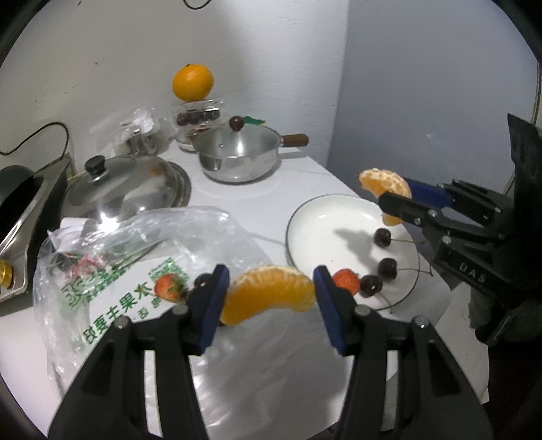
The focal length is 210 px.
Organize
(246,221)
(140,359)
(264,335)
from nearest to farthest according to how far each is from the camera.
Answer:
(140,359) < (264,335) < (246,221)

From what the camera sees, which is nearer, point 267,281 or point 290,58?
point 267,281

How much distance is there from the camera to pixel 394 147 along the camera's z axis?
398mm

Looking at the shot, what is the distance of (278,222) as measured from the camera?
12.03 inches

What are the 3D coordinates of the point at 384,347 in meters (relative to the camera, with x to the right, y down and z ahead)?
(0.039, 0.044, 0.053)

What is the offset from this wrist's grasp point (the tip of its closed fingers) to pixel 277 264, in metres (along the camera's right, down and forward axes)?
(0.010, 0.021, 0.123)

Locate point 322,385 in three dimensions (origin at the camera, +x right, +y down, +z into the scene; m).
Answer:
(0.051, 0.160, 0.148)

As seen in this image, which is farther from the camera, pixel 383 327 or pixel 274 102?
pixel 274 102

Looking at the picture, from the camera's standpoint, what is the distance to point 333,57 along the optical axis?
0.571 metres

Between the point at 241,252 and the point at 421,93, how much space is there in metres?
0.452

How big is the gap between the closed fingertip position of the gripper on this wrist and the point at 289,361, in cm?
11.2

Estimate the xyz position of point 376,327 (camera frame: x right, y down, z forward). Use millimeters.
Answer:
(40, 41, 63)

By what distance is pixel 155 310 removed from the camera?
0.637 ft

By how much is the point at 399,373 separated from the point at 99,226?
1.007ft

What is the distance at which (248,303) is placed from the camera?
0.345 ft

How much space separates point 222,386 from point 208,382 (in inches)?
0.57

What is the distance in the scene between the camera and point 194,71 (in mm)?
336

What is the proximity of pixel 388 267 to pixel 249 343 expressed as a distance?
179 millimetres

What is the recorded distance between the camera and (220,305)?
97 mm

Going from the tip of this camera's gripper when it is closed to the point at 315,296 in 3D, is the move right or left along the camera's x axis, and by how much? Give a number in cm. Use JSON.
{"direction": "right", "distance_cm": 2.8}

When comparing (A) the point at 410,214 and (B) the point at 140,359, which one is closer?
(B) the point at 140,359

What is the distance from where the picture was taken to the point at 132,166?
0.297 meters

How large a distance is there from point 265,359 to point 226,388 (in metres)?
0.049

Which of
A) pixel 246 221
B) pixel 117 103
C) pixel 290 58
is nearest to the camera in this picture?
pixel 246 221

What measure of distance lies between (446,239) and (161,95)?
63.9cm

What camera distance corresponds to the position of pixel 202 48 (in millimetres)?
399

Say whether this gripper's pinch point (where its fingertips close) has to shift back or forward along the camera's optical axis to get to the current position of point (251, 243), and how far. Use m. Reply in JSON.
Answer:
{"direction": "forward", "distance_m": 0.090}
